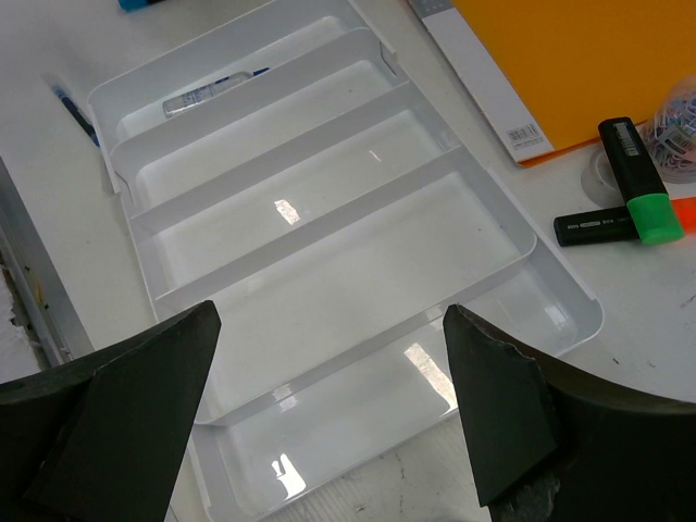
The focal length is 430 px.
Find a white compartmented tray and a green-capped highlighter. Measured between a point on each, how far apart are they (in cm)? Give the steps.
White compartmented tray: pixel (312, 200), depth: about 36.5 cm
Green-capped highlighter: pixel (638, 182), depth: about 29.7 cm
Gap in the image plane: about 23.6 cm
Depth gap = 36.5 - 29.7 = 6.8 cm
Total distance = sqrt(gap in the image plane^2 + depth gap^2) = sqrt(23.6^2 + 6.8^2) = 24.6 cm
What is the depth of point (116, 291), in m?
0.364
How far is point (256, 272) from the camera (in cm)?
34.5
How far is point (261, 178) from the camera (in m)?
0.377
